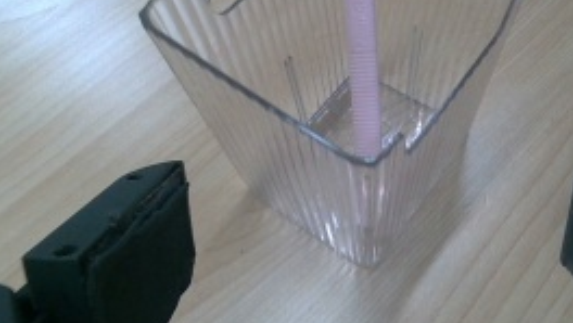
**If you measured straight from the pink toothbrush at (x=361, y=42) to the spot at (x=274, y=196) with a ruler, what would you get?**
The 3D distance between the pink toothbrush at (x=361, y=42) and the spot at (x=274, y=196) comes to 3.1 in.

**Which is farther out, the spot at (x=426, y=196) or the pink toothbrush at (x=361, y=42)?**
Out of the spot at (x=426, y=196) and the pink toothbrush at (x=361, y=42), the one further from the camera is the spot at (x=426, y=196).

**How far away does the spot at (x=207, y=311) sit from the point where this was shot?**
The spot at (x=207, y=311) has a depth from the camera of 8.7 in.

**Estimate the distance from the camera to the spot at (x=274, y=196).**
The spot at (x=274, y=196) lies at roughly 8.6 in from the camera.

